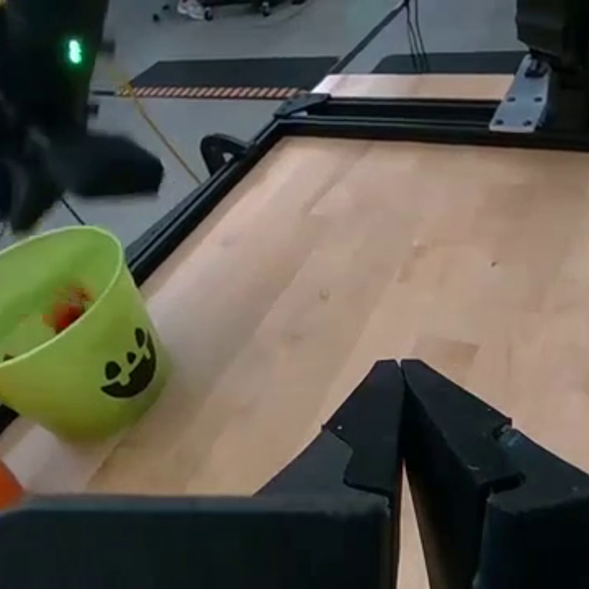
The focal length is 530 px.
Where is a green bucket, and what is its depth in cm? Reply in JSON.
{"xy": [79, 377], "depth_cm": 36.6}
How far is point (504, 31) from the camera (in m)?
3.005
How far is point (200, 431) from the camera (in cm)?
40.5
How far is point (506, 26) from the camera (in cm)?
305.7
